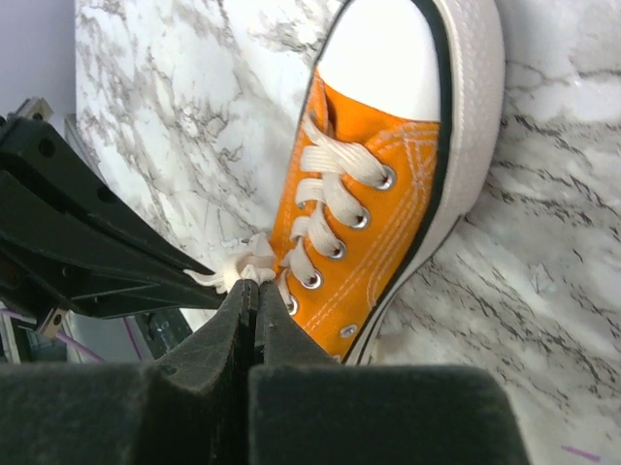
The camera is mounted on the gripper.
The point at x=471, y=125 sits 14 cm from the camera.
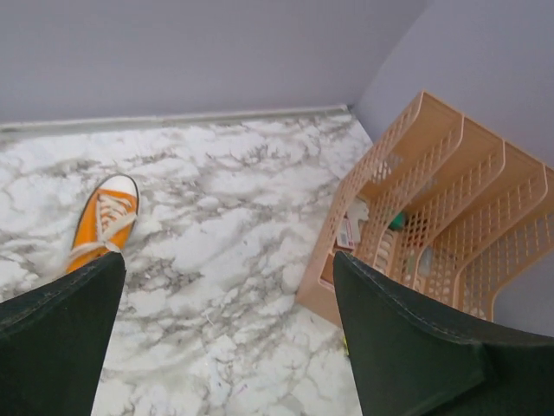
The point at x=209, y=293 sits 60 cm from the camera.
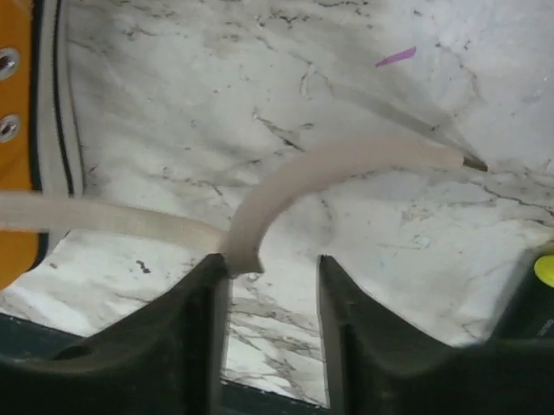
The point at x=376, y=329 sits 8 cm from the camera.
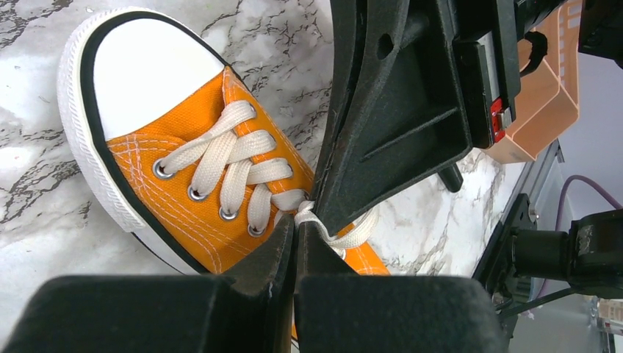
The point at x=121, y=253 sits 15 cm from the camera.
